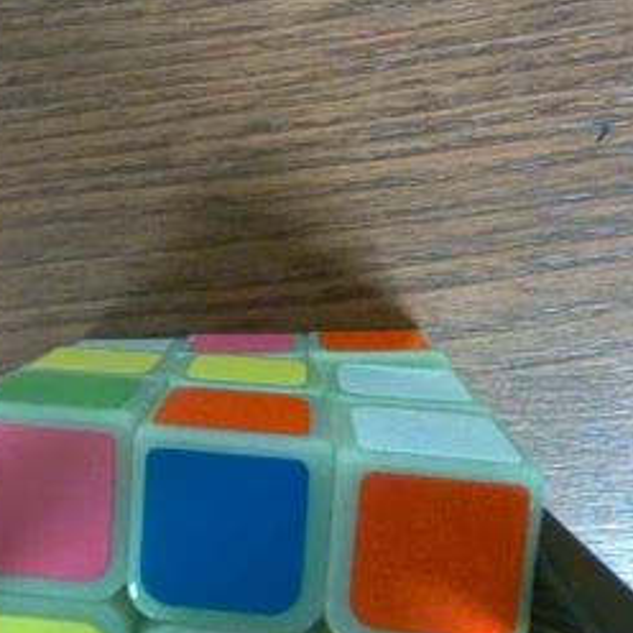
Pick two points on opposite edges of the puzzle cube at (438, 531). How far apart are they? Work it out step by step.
Real span: about 1.8 cm
Edges: (332, 527), (534, 536)
Span in pixels = sqrt((534 - 332)^2 + (536 - 527)^2) = 202 px
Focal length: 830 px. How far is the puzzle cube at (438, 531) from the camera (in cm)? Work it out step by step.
Distance = focal length * real span / span in pixels = 830 * 1.8 / 202 = 7.4 cm
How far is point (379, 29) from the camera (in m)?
0.13
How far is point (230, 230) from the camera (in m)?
0.13
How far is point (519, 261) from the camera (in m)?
0.13
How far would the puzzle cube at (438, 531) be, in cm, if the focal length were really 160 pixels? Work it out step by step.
Distance = focal length * real span / span in pixels = 160 * 1.8 / 202 = 1.4 cm
